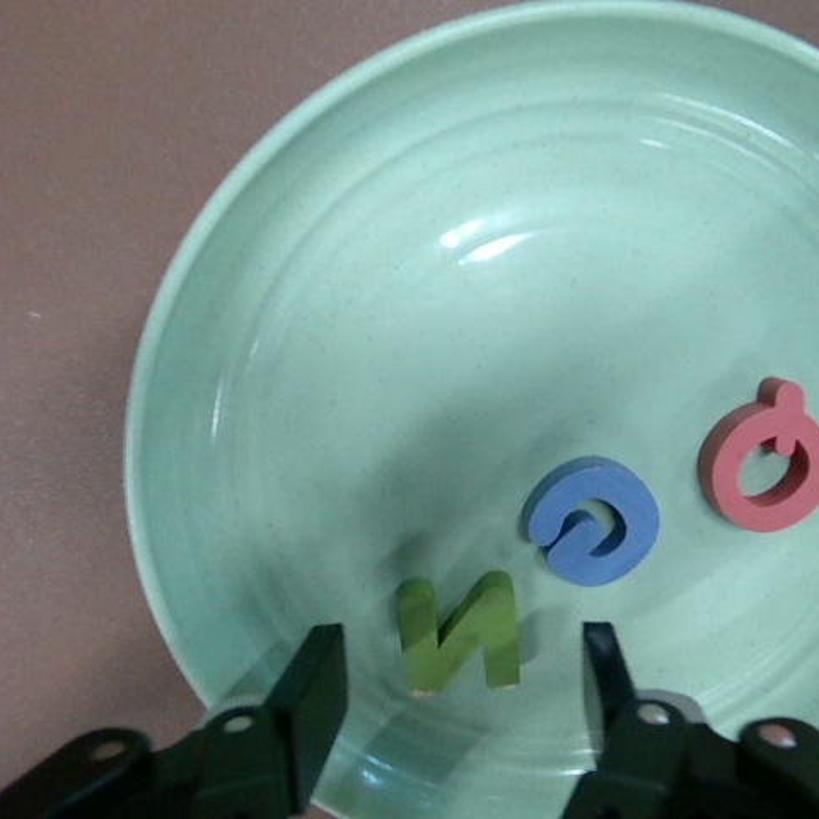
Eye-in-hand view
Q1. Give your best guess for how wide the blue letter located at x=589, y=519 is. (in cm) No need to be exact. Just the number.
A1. 3

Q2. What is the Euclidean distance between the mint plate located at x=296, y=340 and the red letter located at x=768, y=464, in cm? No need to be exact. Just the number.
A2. 12

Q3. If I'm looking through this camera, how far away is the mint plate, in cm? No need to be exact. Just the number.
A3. 15

